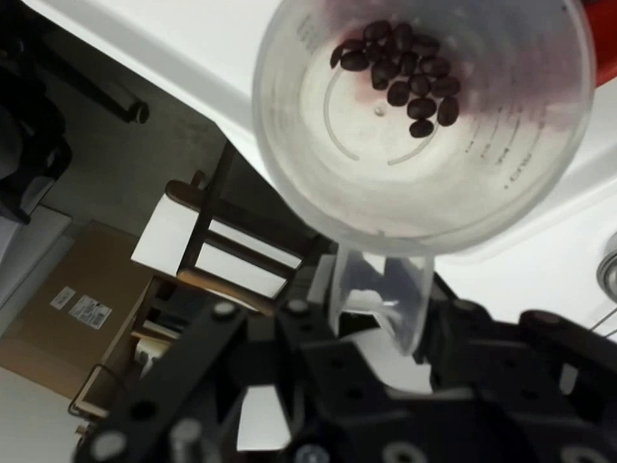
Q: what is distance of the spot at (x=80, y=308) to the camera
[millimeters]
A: 2009 mm
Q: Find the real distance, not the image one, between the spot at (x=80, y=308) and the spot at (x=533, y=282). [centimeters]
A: 197.9 cm
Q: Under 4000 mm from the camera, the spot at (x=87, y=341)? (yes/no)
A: Yes
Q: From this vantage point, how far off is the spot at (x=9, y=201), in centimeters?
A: 117.0 cm
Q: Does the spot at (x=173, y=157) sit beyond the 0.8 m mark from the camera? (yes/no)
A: Yes
